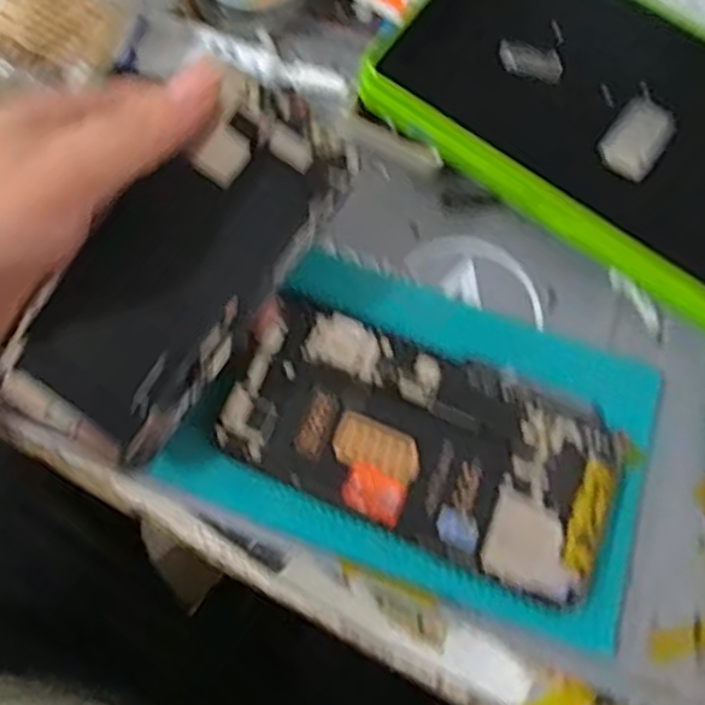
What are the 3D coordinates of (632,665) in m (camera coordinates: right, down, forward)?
(0.095, 0.109, 0.312)

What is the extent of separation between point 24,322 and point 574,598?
0.730ft

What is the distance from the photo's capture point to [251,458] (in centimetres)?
29.2

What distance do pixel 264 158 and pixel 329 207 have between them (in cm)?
2.9

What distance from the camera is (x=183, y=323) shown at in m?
0.260

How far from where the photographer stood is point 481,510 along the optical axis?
301 millimetres

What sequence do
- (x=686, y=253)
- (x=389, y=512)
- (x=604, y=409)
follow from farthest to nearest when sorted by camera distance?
(x=686, y=253) → (x=604, y=409) → (x=389, y=512)

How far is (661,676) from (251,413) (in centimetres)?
17.4

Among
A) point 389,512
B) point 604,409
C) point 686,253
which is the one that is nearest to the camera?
point 389,512

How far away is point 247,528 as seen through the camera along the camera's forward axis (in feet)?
0.967

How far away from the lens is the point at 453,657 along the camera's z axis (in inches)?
12.09

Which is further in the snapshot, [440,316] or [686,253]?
[686,253]

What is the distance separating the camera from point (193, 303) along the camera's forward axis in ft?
0.856

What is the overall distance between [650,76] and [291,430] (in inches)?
9.17

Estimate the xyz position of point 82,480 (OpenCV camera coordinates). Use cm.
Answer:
(-11.1, 5.2, 29.4)

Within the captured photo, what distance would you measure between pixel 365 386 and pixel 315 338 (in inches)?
1.07

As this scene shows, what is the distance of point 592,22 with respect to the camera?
1.161 feet

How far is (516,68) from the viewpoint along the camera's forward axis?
316mm

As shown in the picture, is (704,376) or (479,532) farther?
(704,376)

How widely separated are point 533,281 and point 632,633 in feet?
0.442

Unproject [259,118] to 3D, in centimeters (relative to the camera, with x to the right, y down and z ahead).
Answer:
(-3.3, -8.2, 24.8)

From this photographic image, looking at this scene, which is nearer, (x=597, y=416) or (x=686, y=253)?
(x=597, y=416)

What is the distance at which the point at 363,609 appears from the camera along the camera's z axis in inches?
12.08
